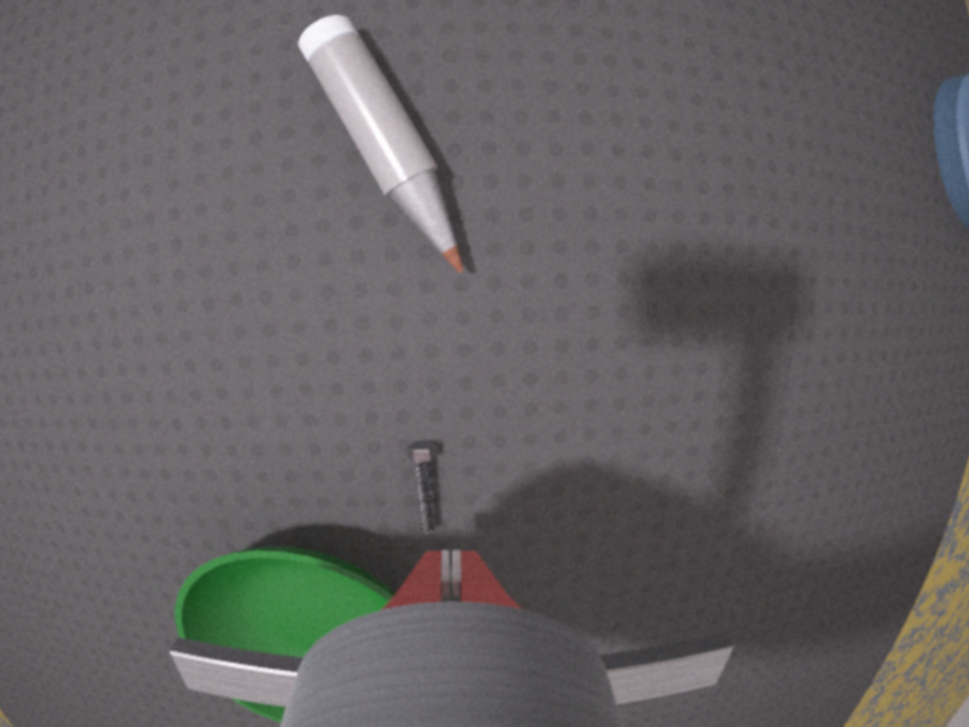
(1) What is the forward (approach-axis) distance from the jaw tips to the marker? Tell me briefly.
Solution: 2.0 cm or so.
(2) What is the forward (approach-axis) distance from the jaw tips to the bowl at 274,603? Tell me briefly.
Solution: 2.9 cm or so.
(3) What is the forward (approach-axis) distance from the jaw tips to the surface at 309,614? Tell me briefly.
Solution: 2.9 cm or so.
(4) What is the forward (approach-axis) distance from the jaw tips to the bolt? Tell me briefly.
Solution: 2.9 cm or so.
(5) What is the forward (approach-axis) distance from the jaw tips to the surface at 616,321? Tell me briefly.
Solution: 3.9 cm or so.
